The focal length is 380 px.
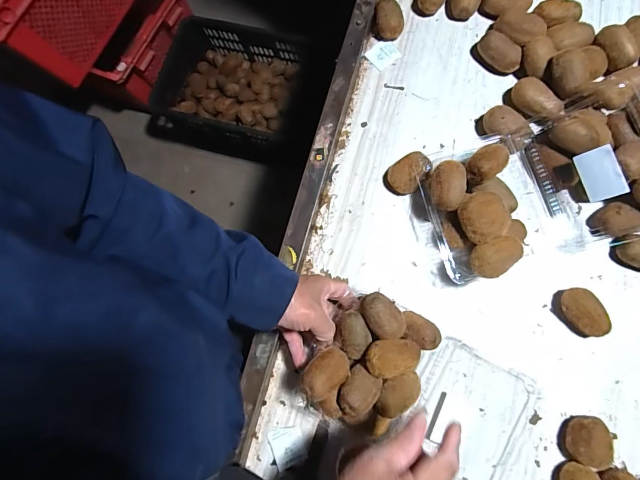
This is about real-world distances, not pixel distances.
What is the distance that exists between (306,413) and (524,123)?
1.549 feet

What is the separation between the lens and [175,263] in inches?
14.69

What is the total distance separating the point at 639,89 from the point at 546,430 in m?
0.480

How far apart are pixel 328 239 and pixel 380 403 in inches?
8.37

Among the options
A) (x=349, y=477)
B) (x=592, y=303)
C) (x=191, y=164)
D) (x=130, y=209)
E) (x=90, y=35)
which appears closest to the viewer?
(x=349, y=477)

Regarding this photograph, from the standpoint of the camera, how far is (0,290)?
0.197 metres

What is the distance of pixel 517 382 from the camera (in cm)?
46.9

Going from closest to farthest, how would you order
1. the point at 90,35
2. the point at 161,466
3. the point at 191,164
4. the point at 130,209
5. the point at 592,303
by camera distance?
the point at 161,466, the point at 130,209, the point at 592,303, the point at 90,35, the point at 191,164

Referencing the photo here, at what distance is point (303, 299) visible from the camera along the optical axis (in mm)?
402

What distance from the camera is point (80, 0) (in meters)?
1.144

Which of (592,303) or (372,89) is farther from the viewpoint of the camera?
(372,89)

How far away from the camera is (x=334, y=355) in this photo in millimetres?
425

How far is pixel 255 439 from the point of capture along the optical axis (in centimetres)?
50.2

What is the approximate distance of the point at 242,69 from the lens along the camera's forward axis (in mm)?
1316

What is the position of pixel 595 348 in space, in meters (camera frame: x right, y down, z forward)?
(0.348, 0.136, 0.460)

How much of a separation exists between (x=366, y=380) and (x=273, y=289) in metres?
0.147

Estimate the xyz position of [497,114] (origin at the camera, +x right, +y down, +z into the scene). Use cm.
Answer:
(24.5, -17.3, 48.9)

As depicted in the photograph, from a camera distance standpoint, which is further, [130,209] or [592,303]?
[592,303]

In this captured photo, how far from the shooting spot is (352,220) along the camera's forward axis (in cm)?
52.3

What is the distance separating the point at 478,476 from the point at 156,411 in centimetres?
39.8

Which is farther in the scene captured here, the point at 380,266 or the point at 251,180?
the point at 251,180

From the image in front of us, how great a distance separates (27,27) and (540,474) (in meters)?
1.491

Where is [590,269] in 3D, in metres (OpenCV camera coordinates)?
(0.361, 0.039, 0.477)
